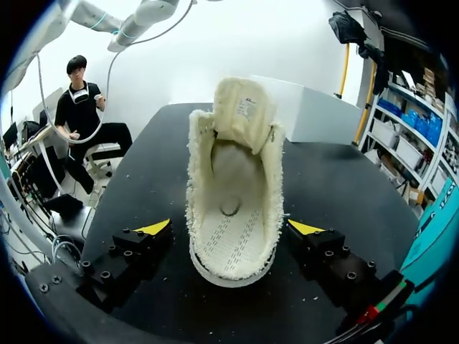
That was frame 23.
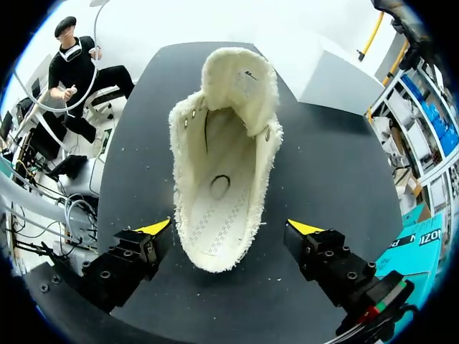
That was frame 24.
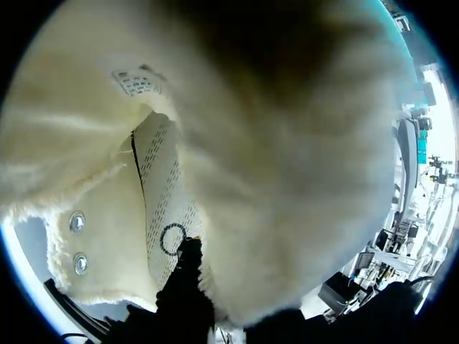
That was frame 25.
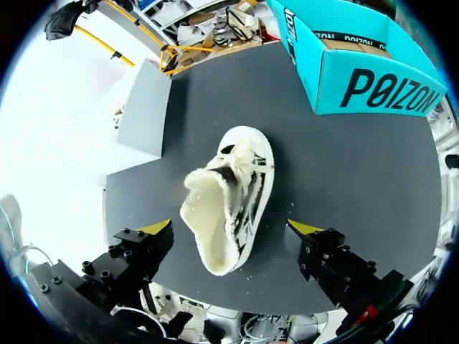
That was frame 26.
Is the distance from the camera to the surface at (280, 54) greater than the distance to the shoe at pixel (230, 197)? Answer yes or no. yes
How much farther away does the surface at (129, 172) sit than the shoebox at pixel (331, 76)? Depth difference is 28.3 centimetres.
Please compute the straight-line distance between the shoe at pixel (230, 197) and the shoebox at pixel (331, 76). Straight line: 20.8 centimetres.
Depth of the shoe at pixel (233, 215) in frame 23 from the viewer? Approximately 15.4 centimetres.
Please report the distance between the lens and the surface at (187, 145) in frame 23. 29.0 centimetres or so.
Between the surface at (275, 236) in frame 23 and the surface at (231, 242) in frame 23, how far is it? That's roughly 4.8 centimetres.
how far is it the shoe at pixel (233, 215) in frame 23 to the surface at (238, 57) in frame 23 Straight line: 144.8 centimetres.
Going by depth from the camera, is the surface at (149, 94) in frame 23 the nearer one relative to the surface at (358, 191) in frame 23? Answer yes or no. no
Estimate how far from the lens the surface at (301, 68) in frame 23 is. Its depth is about 119.7 centimetres.
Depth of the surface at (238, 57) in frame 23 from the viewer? Estimated at 111.3 centimetres.
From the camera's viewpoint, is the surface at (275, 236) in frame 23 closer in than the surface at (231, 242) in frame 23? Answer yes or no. yes
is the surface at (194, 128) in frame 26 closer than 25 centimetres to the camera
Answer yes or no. no
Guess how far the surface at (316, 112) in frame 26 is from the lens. It's 23.7 centimetres away.
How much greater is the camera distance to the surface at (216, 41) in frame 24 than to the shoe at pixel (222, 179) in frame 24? My estimate is 24.1 centimetres.
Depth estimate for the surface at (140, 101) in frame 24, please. It's 24.5 centimetres away.
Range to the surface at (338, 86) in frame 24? Depth: 23.2 centimetres.
